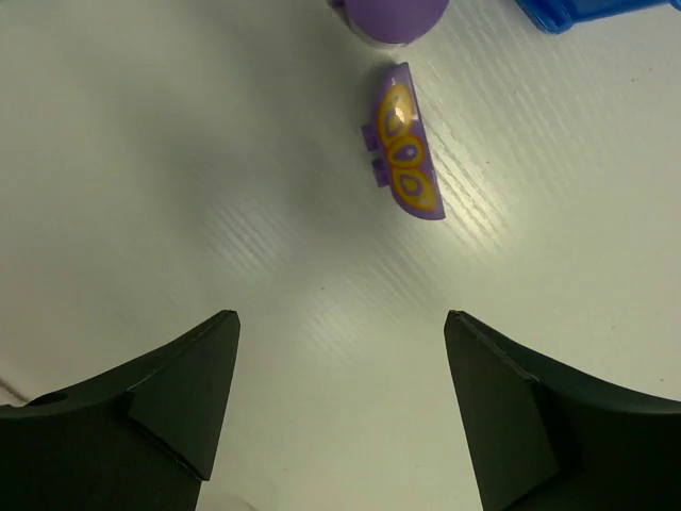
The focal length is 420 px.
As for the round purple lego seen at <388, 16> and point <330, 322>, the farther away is point <330, 322>.
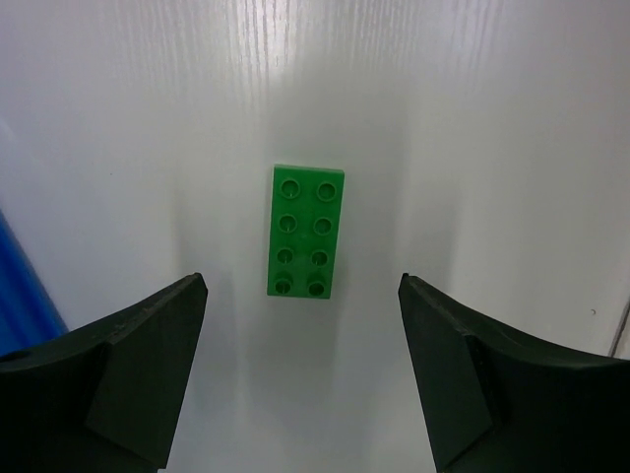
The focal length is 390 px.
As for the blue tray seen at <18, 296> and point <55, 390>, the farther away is the blue tray seen at <18, 296>.
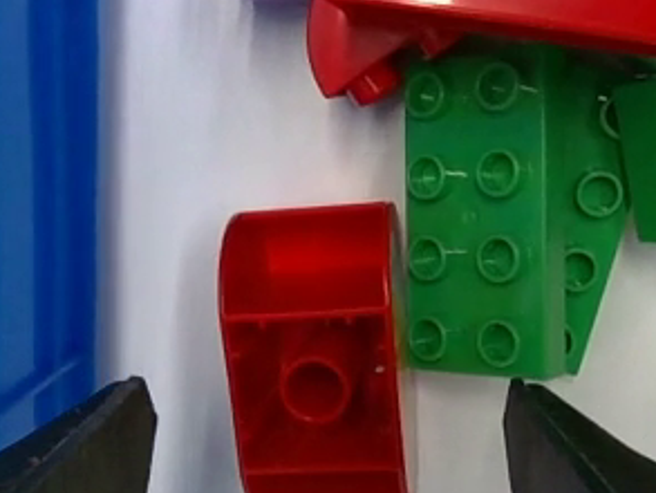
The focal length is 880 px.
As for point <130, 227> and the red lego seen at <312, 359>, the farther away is point <130, 227>.
